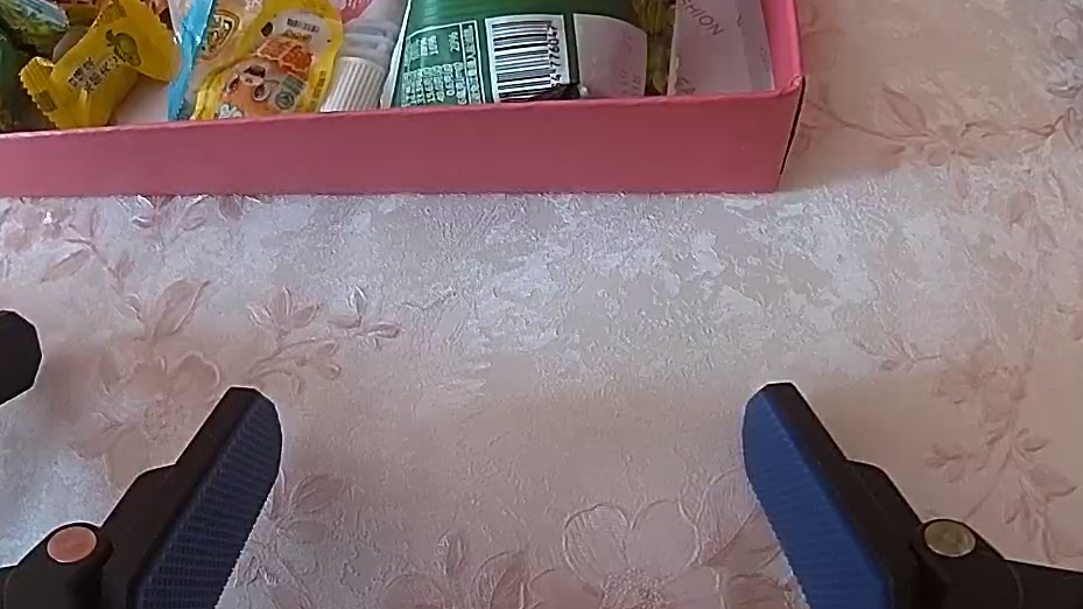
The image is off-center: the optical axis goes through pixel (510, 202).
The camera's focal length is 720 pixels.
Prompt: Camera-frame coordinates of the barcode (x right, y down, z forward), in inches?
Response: (0.1, -1.0, 5.1)

